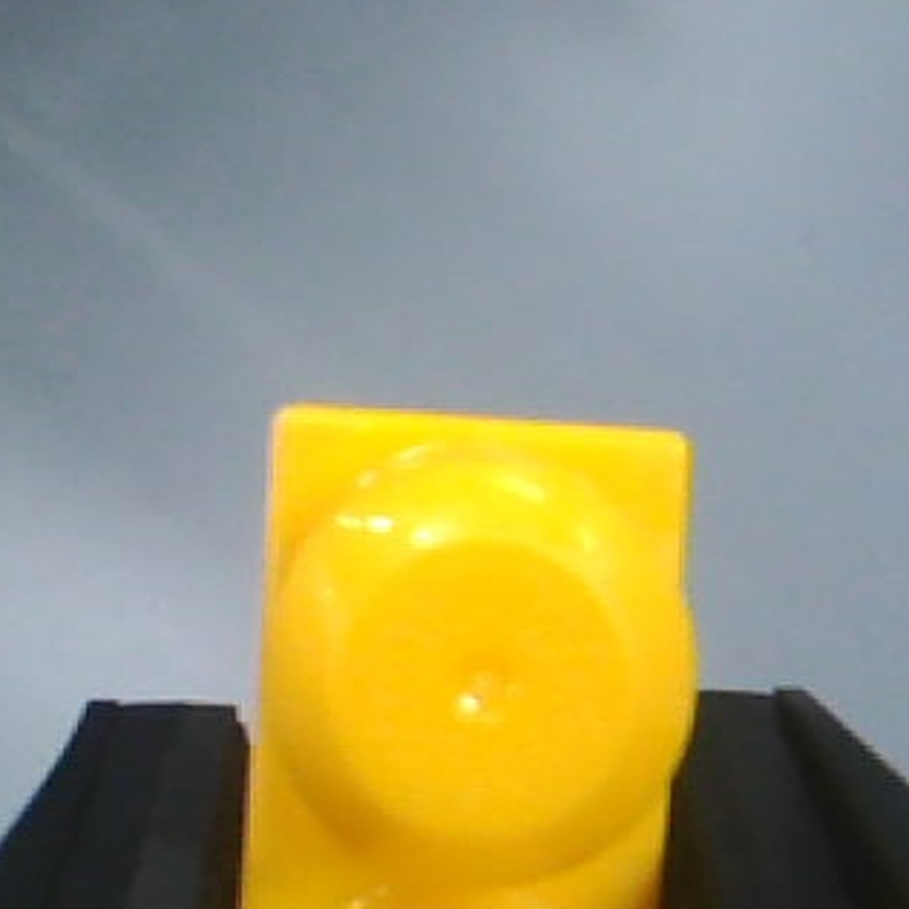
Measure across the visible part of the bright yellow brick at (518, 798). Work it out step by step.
Real size ≈ 3.2 cm
Edges: (247, 779), (669, 809)
Size in pixels = √((669 − 247)² + (809 − 779)²) = 423 px
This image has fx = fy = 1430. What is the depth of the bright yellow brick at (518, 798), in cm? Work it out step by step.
Distance from the camera = focal length × real size / size in pixels = 1430 × 3.2 / 423 = 10.8 cm
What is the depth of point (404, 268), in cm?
131.2
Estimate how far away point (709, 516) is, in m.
1.227
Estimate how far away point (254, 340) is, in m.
1.266
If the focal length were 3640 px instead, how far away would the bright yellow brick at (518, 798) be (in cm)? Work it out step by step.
Distance from the camera = focal length × real size / size in pixels = 3640 × 3.2 / 423 = 27.5 cm
